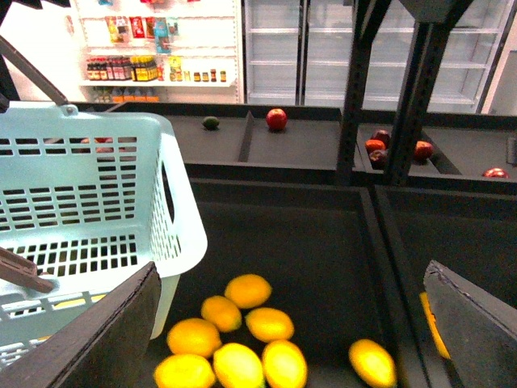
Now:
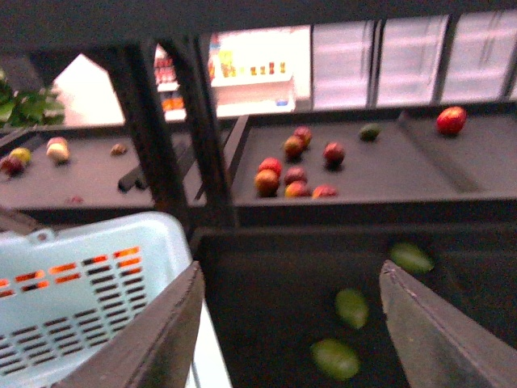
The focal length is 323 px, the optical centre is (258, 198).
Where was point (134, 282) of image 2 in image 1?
[128, 169]
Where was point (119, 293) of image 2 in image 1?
[117, 176]
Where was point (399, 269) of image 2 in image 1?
on the gripper
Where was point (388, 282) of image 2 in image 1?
on the gripper
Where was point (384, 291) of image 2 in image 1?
on the gripper
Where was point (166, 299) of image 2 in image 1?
on the gripper
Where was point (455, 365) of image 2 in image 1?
on the gripper
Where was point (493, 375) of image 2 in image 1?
on the gripper
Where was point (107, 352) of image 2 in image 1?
on the gripper
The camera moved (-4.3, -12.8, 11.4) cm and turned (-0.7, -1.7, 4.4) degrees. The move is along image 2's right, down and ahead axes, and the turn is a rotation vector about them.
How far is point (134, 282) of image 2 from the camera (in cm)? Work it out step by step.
Same point in image 1: (128, 169)
Lens distortion: small
With the camera's turn undone = (128, 169) rotated by (0.7, 1.7, -4.4) degrees = (137, 175)
Parallax in y = 175 - 282 = -107 px
Pixels from centre = 175 - 198 = -23 px
Depth = (focal length · move down - pixels from centre · move ahead) / parallax = (323 · (-12.8) - (-23) · 11.4) / (-107) = (-4134.4 - (-262.2)) / (-107) = -3872.2 / (-107) = 36.2 cm
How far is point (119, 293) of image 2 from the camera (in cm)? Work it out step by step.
Same point in image 1: (117, 176)
Lens distortion: small
With the camera's turn undone = (117, 176) rotated by (0.7, 1.7, -4.4) degrees = (127, 183)
Parallax in y = 183 - 293 = -110 px
Pixels from centre = 183 - 198 = -15 px
Depth = (focal length · move down - pixels from centre · move ahead) / parallax = (323 · (-12.8) - (-15) · 11.4) / (-110) = (-4134.4 - (-171)) / (-110) = -3963.4 / (-110) = 36.0 cm
